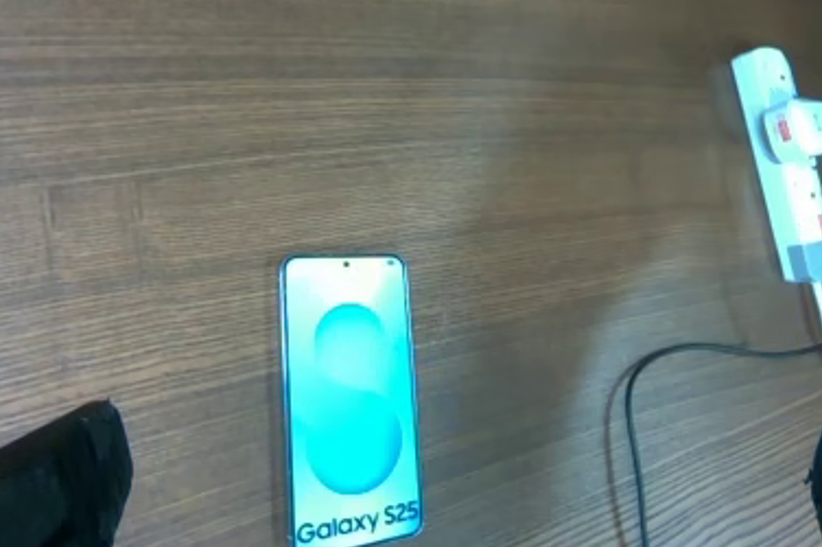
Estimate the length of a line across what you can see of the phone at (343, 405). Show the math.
Real span: about 6.7 cm
Edges: (285, 408), (413, 402)
Span in pixels = sqrt((413 - 285)^2 + (408 - 402)^2) = 128 px
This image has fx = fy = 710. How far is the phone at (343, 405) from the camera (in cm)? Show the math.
Depth = focal length * real span / span in pixels = 710 * 6.7 / 128 = 37.2 cm
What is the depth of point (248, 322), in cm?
34.8
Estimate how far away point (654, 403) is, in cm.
48.3
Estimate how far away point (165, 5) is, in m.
0.362
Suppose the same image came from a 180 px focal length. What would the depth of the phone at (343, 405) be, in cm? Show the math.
Depth = focal length * real span / span in pixels = 180 * 6.7 / 128 = 9.4 cm
